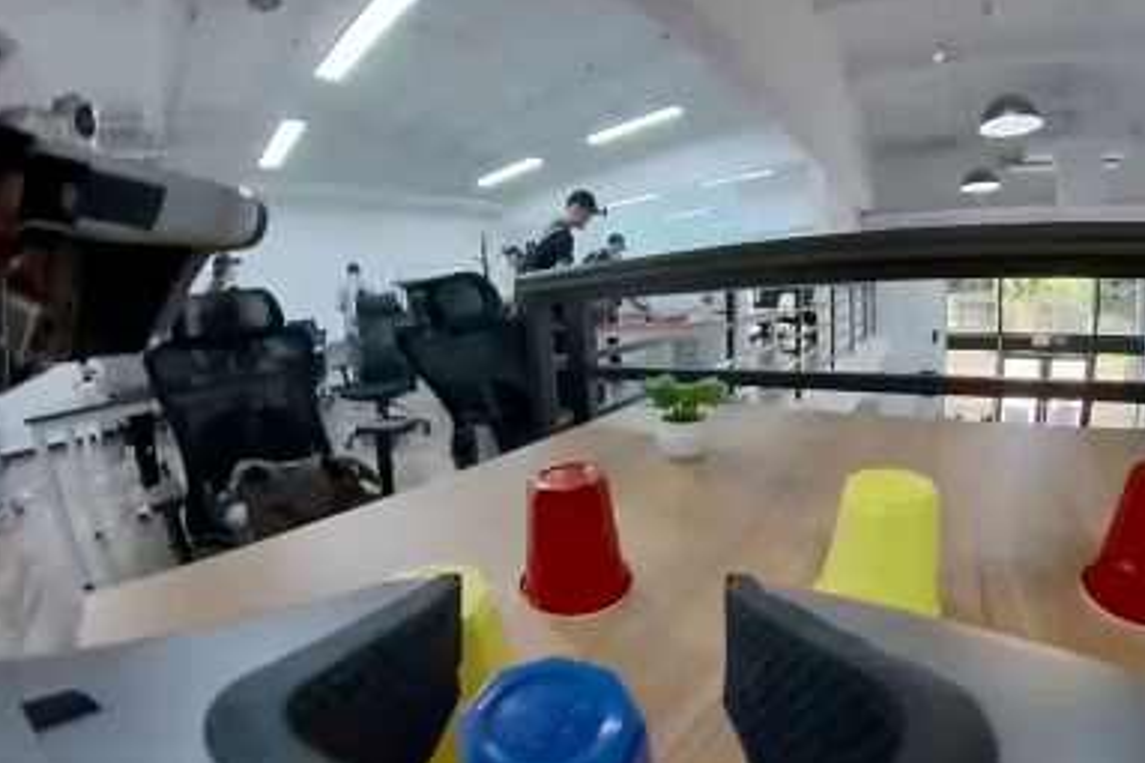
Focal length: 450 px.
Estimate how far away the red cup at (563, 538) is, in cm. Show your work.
Actual size ≈ 5.3 cm
Opposite edges: (527, 538), (617, 538)
Apparent size = 617 - 527 = 90 px
Depth = focal length * actual size / apparent size = 450 * 5.3 / 90 = 26.5 cm
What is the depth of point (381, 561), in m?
0.318
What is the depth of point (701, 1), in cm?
160.2
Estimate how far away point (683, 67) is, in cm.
443.7
